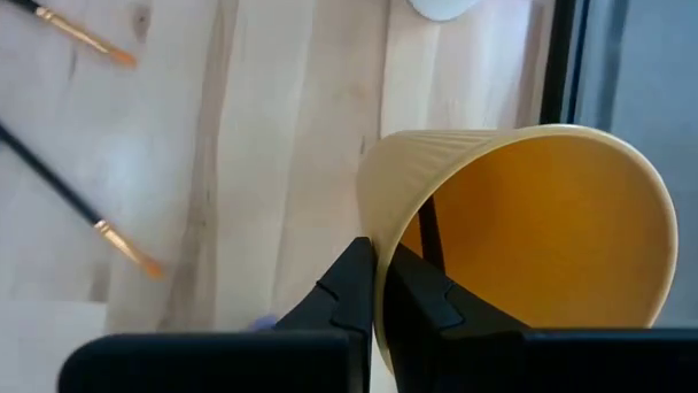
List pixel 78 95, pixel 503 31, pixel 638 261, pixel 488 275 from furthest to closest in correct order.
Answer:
pixel 503 31
pixel 78 95
pixel 488 275
pixel 638 261

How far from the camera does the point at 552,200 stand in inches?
4.97

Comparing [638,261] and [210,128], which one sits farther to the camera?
[210,128]

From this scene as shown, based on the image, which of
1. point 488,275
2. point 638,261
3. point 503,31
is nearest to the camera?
point 638,261

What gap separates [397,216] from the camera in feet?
0.283

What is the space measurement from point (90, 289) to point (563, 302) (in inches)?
8.76

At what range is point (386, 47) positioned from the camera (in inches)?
9.58

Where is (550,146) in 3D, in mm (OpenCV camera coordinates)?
(64, -16, 117)

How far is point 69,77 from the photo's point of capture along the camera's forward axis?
190 mm

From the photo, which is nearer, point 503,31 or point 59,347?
point 59,347

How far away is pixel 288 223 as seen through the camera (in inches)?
9.02

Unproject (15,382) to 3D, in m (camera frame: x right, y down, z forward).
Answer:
(-0.170, 0.095, 0.189)

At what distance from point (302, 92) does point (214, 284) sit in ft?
0.413

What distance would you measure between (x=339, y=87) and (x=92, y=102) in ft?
0.449

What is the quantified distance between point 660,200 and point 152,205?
219 mm

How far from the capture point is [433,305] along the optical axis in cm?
6.6

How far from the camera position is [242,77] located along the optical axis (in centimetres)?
21.7

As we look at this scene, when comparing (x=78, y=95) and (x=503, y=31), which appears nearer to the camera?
(x=78, y=95)

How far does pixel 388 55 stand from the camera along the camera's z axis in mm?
244

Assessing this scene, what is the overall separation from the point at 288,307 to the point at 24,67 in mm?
189

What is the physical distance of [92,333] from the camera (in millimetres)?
199

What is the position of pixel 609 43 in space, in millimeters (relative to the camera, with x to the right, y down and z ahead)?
(207, -122, 293)

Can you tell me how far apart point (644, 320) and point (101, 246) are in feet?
0.773
